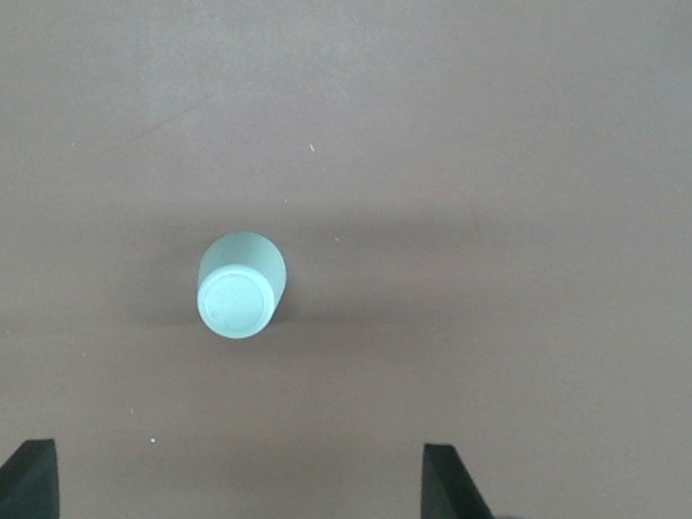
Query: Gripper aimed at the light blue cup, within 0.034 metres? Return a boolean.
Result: True
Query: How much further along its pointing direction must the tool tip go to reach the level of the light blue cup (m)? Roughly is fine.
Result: 0.28 metres
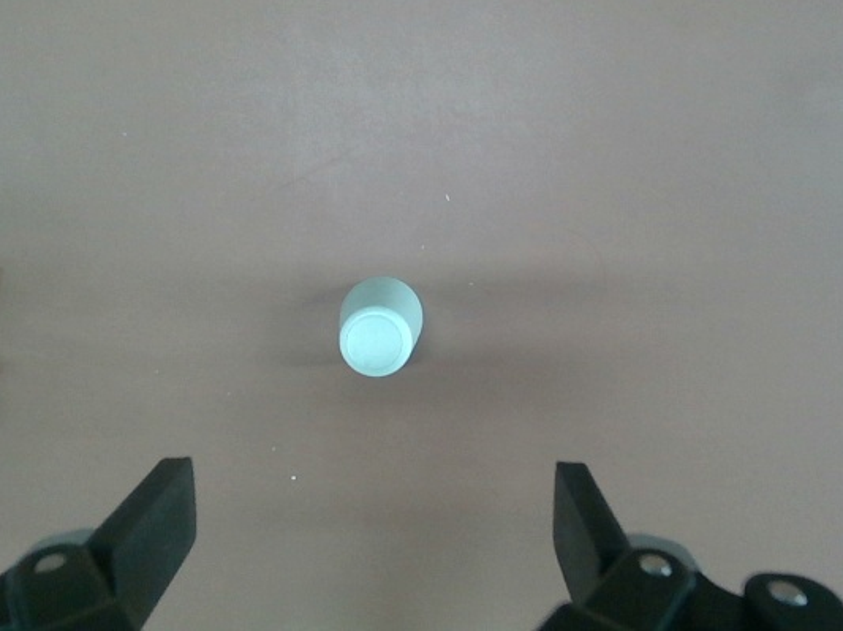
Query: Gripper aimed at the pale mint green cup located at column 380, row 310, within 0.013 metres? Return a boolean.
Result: False
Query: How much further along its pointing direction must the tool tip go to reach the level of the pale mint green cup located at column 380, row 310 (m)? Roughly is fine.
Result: 0.30 metres
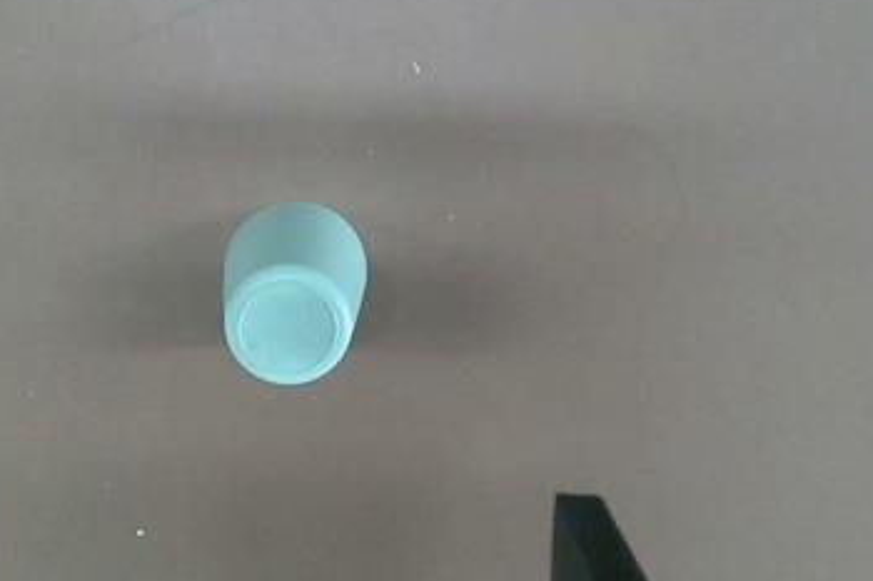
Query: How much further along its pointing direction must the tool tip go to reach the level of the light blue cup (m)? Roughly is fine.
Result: 0.26 metres
